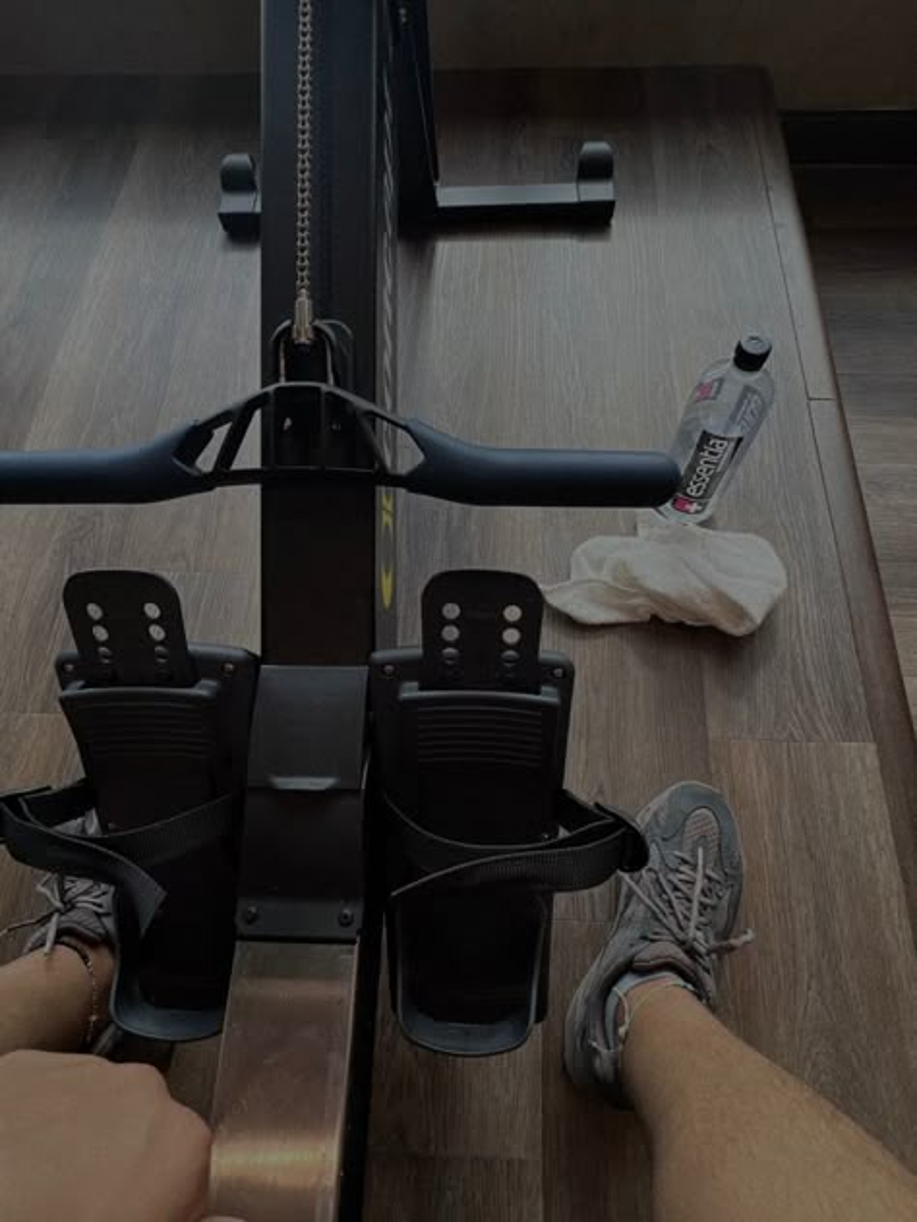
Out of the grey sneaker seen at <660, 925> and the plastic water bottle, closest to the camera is the grey sneaker.
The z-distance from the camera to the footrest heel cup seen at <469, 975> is 95 cm.
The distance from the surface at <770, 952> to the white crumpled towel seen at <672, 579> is 36 cm.
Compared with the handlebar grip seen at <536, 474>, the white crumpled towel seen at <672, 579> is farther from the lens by 34 cm.
